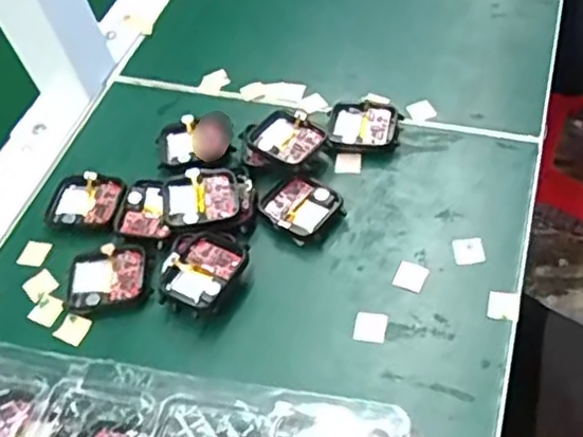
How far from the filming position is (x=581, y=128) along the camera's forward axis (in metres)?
1.374

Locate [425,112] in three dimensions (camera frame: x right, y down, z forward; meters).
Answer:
(0.087, -0.068, 0.439)

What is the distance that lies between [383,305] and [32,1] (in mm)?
273

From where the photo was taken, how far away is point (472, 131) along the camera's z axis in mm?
425

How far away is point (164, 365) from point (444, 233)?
167mm

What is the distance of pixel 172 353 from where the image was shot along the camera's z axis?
0.370 metres

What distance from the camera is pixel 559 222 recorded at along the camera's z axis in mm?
1251

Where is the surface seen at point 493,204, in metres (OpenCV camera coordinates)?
(0.117, -0.008, 0.389)

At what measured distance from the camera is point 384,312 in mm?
361

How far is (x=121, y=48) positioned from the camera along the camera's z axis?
51.1cm

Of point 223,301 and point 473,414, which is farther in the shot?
point 223,301

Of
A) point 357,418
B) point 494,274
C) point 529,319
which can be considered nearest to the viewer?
point 357,418

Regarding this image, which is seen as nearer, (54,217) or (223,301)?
(223,301)

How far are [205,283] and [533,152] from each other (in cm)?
21.1

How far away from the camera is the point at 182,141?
1.453 feet

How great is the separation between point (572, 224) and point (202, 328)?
104.4 cm

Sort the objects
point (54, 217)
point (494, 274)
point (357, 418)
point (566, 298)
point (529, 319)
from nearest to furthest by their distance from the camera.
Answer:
point (357, 418) < point (494, 274) < point (54, 217) < point (529, 319) < point (566, 298)

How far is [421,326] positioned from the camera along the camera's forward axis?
0.355m

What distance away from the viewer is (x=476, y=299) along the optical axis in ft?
1.176

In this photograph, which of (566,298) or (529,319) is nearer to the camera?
(529,319)

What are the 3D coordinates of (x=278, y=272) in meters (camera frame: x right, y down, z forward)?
(-0.007, 0.030, 0.386)

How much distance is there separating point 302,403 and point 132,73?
289mm

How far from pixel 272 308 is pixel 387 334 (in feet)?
0.211
